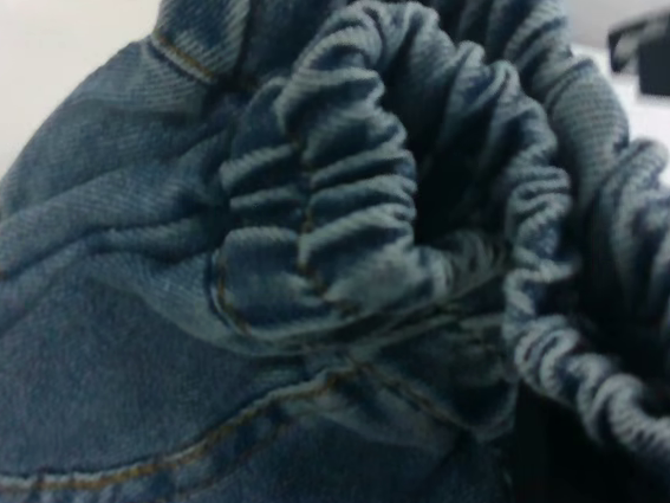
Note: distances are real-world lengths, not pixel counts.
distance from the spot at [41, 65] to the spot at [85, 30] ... 4 cm
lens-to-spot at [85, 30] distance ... 40 cm
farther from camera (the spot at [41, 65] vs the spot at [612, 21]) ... The spot at [612, 21]
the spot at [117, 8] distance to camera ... 42 cm
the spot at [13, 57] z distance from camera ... 37 cm
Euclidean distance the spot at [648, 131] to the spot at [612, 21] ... 20 cm
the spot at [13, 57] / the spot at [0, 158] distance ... 6 cm
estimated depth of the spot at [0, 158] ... 34 cm
